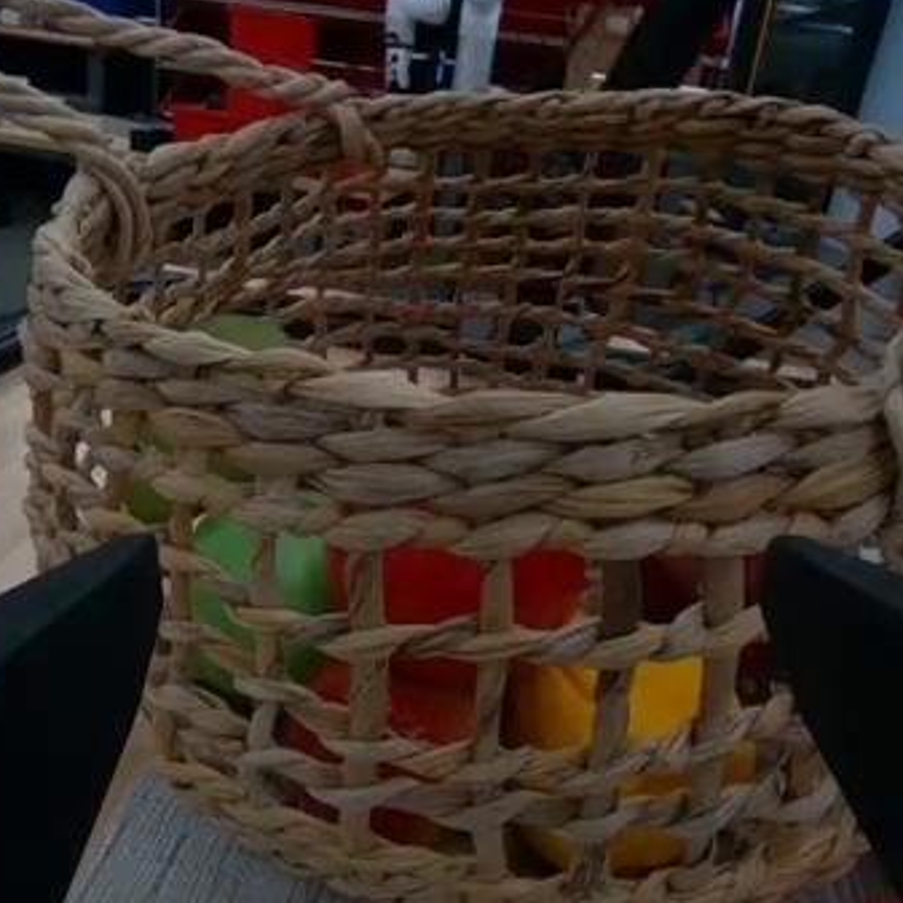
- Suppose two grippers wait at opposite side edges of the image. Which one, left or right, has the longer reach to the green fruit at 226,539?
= right
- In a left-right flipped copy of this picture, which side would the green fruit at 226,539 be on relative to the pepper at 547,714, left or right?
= right
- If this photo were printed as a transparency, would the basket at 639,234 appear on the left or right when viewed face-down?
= left
